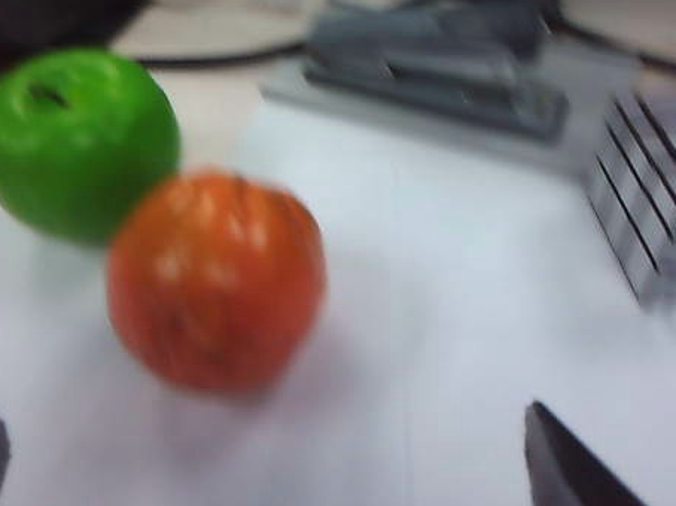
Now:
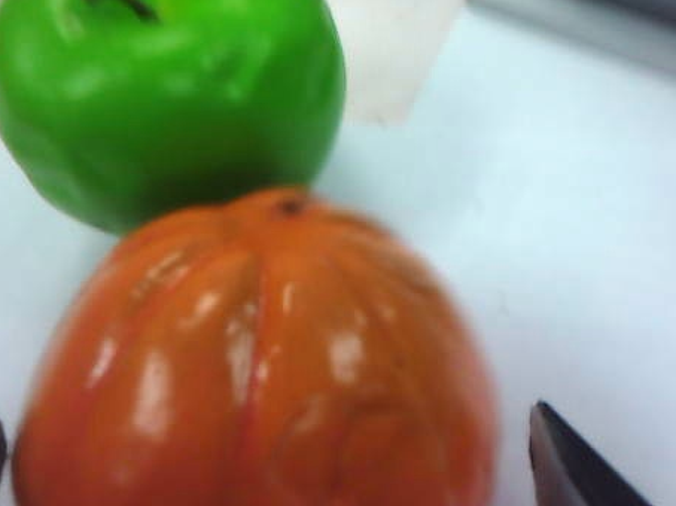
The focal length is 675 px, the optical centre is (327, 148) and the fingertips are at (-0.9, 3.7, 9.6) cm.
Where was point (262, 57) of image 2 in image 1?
[129, 121]
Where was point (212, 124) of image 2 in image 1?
[104, 156]
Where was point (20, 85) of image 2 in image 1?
[0, 148]
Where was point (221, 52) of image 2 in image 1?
[106, 119]
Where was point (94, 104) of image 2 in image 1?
[42, 152]
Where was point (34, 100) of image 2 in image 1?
[9, 154]
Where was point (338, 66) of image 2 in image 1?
[173, 126]
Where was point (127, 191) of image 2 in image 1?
[63, 200]
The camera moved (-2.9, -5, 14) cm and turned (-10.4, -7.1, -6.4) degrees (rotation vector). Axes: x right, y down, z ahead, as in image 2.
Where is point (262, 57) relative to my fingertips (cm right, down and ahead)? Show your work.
In image 1: (129, 121)
Lens distortion: small
With the camera's turn undone = (129, 121) rotated by (10.4, 7.1, 6.4) degrees = (224, -19)
Shift in y = -19 − 57 = -76 px
Pixels from centre = -19 − 148 = -167 px
Depth = (focal length × move down − pixels from centre × move ahead) ÷ shift = (675 × (-5) − (-167) × 14) ÷ (-76) = (-3375 − (-2338)) ÷ (-76) = -1037 ÷ (-76) = 13.6 cm
Right of the camera = (x − centre x) × depth ÷ focal length = (262 − 327) × 13.6 ÷ 675 = -1.3 cm
Down from the camera = (y − centre y) × depth ÷ focal length = (57 − 148) × 13.6 ÷ 675 = -1.8 cm
From the fingertips = (right, down, depth) − fingertips = (-1.3, -1.8, 13.6) − (-0.9, 3.7, 9.6) = (-0.4, -5.5, 4.0) cm
If I closed now, would that point be between the fingertips? no
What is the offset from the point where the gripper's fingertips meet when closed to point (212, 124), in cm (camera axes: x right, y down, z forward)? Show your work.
In image 1: (104, 156)
Lens distortion: small
With the camera's turn undone = (104, 156) rotated by (10.4, 7.1, 6.4) degrees = (198, 14)
Shift in y = 14 − 124 = -110 px
Pixels from centre = 14 − 148 = -134 px
Depth = (focal length × move down − pixels from centre × move ahead) ÷ shift = (675 × (-5) − (-134) × 14) ÷ (-110) = (-3375 − (-1876)) ÷ (-110) = -1499 ÷ (-110) = 13.6 cm
Right of the camera = (x − centre x) × depth ÷ focal length = (212 − 327) × 13.6 ÷ 675 = -2.3 cm
Down from the camera = (y − centre y) × depth ÷ focal length = (124 − 148) × 13.6 ÷ 675 = -0.5 cm
From the fingertips = (right, down, depth) − fingertips = (-2.3, -0.5, 13.6) − (-0.9, 3.7, 9.6) = (-1.4, -4.2, 4.0) cm
If I closed now, would that point be between the fingertips? no
